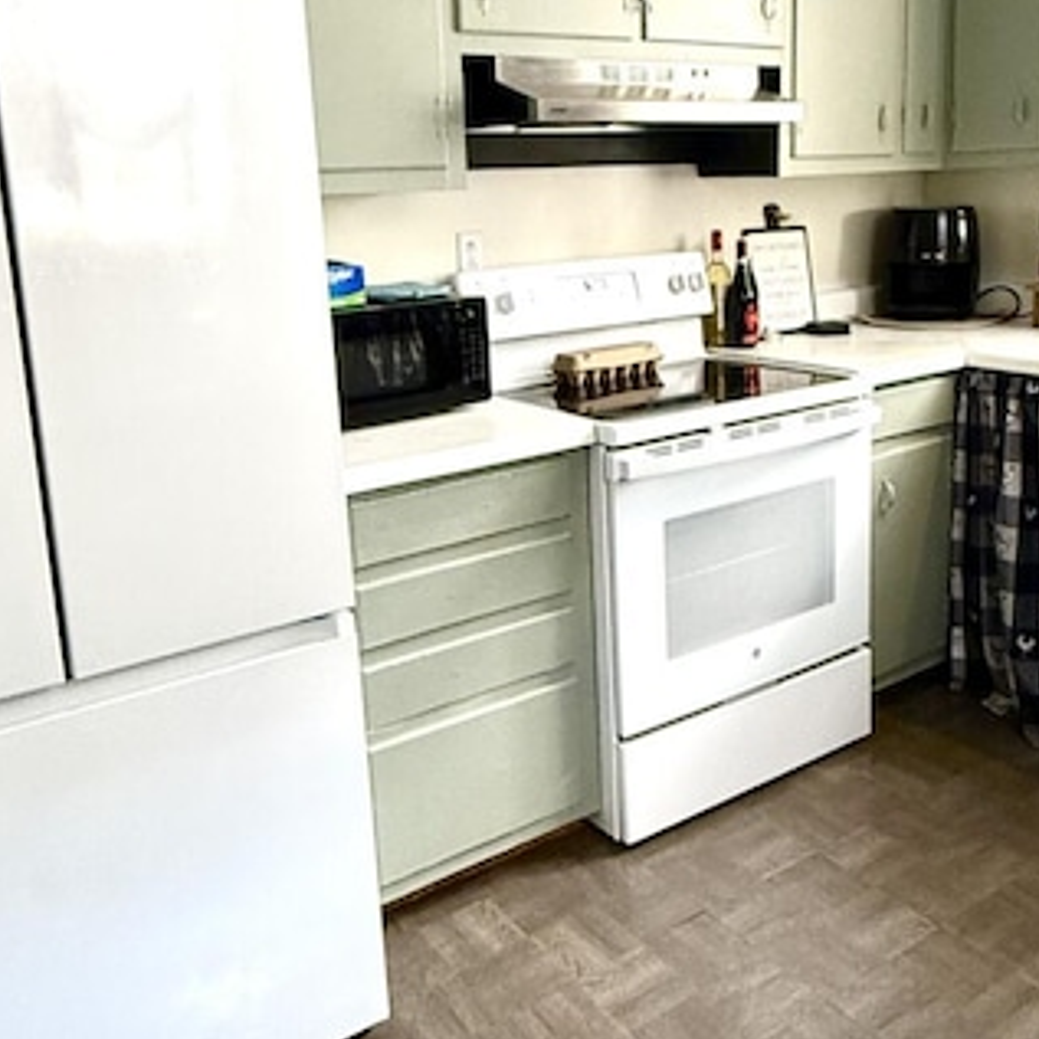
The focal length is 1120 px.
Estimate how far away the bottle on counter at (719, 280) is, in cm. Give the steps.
Edge pixels: (718, 228), (718, 348)
Actual span ≈ 32.8 cm
Apparent span = 348 - 228 = 120 px
Distance = focal length * actual span / apparent span = 1120 * 32.8 / 120 = 306.1 cm
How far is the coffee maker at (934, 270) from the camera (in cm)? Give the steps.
Edge pixels: (927, 206), (927, 322)
Actual span ≈ 34.3 cm
Apparent span = 322 - 206 = 116 px
Distance = focal length * actual span / apparent span = 1120 * 34.3 / 116 = 331.2 cm
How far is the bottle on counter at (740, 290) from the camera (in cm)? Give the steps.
Edge pixels: (738, 245), (746, 349)
Actual span ≈ 28.2 cm
Apparent span = sqrt((746 - 738)^2 + (349 - 245)^2) = 104 px
Distance = focal length * actual span / apparent span = 1120 * 28.2 / 104 = 303.7 cm
